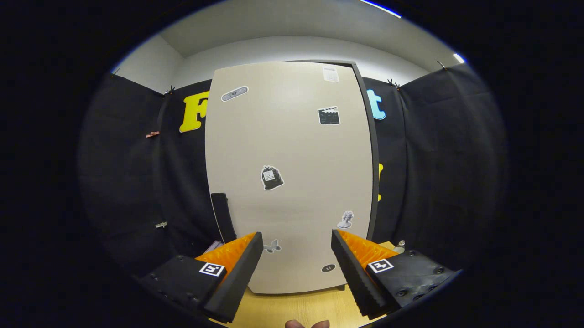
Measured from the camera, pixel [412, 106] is 73cm away.
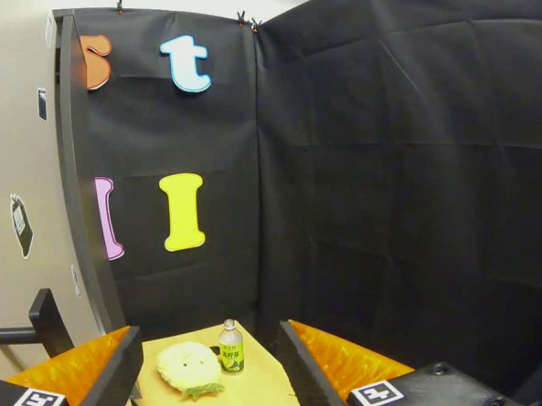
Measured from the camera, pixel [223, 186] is 112cm away.
